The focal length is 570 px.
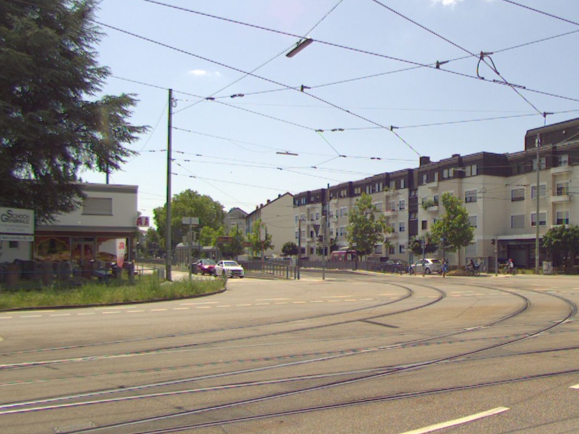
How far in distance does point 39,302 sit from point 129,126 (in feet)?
52.1

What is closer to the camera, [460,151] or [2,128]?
[2,128]

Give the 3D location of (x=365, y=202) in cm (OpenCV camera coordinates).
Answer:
(922, -165, 6770)

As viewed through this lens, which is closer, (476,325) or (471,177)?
(476,325)

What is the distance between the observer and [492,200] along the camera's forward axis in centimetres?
6106

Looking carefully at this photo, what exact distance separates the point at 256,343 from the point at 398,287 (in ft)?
52.2

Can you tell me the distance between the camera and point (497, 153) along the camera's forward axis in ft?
202

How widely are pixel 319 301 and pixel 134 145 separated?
21727 mm

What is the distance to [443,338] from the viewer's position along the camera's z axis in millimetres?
10110

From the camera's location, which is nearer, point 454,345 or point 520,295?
point 454,345

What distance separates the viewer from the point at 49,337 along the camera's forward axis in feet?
35.6

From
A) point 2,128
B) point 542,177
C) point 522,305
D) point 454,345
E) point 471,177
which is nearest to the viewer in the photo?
point 454,345

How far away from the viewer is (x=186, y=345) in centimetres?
988

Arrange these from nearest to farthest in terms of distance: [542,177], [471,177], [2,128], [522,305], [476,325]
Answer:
1. [476,325]
2. [522,305]
3. [2,128]
4. [542,177]
5. [471,177]

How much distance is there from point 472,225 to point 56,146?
43.4m

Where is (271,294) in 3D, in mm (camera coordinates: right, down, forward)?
(-658, 2850, 21992)

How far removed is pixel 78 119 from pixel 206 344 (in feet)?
85.4

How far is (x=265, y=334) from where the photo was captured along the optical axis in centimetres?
1091

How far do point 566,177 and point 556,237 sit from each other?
28.7 feet

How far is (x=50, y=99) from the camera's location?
29.7 metres

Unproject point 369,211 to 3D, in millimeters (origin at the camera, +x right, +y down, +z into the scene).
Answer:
(9691, -579, 67998)

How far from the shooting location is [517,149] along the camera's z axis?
60163 millimetres

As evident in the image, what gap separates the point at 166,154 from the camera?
37222 millimetres
